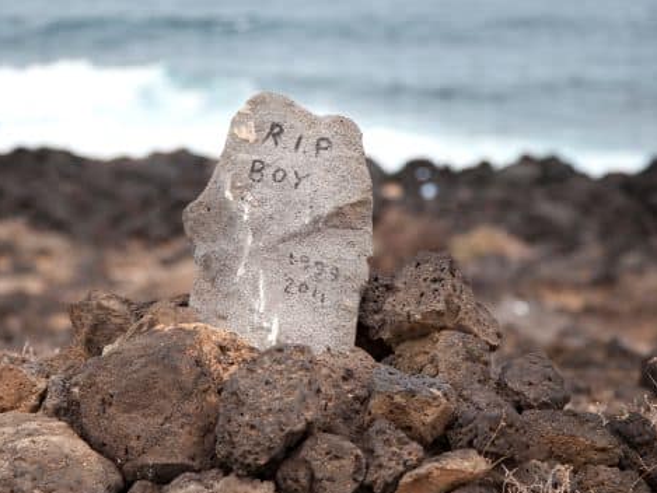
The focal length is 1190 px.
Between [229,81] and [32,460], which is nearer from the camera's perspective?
[32,460]

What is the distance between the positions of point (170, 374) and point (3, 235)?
43.0ft

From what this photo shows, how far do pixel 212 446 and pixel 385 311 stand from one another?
48.8 inches

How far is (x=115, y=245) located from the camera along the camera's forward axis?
17.3 meters

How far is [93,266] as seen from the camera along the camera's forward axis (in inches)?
634

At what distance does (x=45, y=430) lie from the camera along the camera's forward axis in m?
5.12

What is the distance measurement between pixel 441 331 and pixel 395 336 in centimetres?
24

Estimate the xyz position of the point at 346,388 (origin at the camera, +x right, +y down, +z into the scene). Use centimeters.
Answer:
(8, 62, 516)

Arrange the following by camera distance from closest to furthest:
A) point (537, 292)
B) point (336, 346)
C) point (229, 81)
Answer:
point (336, 346)
point (537, 292)
point (229, 81)

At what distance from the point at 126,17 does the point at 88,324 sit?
4942 centimetres

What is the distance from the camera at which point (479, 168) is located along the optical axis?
21.6 meters

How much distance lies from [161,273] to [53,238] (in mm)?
2420

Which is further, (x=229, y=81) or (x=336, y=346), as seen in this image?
(x=229, y=81)

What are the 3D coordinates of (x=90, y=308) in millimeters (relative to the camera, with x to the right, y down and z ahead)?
(-1204, 315, 6005)

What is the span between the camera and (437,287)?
226 inches

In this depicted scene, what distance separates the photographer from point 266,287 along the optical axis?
5.87 meters

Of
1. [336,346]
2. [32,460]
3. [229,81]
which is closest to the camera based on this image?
[32,460]

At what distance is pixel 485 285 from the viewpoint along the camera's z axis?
15.7 meters

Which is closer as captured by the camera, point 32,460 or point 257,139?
point 32,460

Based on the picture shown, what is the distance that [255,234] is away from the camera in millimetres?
5908

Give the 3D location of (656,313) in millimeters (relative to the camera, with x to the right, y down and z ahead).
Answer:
(4085, 830, 14940)

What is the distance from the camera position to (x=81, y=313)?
604 centimetres

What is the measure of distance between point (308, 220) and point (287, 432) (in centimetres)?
142
